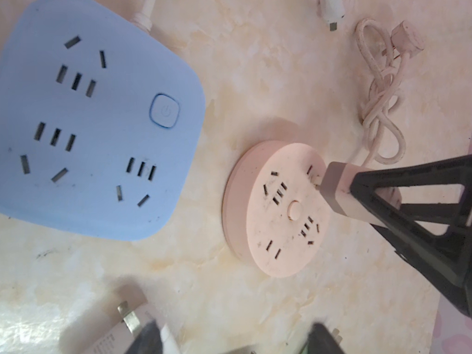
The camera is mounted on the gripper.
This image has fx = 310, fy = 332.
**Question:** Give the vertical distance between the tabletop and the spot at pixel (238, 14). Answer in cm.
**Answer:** 0.0

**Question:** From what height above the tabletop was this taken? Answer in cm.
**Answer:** 18.5

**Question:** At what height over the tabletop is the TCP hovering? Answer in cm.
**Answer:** 11.6

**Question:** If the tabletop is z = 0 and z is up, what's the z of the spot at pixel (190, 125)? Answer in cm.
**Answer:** 2.9

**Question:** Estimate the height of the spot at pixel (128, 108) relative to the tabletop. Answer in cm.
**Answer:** 3.0

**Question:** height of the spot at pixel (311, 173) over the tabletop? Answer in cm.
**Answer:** 2.7

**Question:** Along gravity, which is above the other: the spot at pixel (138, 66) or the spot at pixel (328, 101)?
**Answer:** spot at pixel (138, 66)

